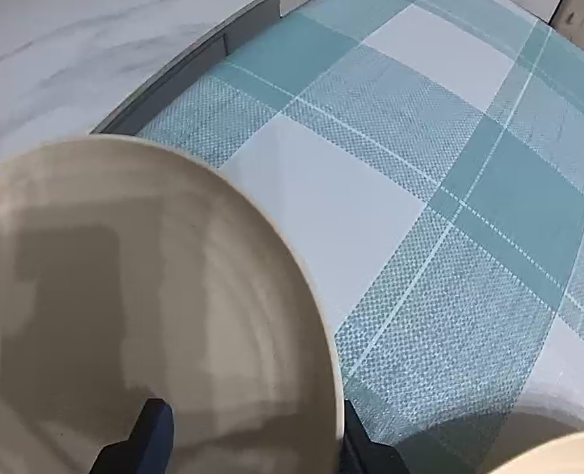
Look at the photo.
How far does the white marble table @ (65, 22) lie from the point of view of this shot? around 36.3 centimetres
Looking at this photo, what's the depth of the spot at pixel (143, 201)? around 14.2 centimetres
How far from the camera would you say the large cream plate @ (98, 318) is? around 13.2 centimetres
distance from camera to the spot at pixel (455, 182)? around 17.2 centimetres
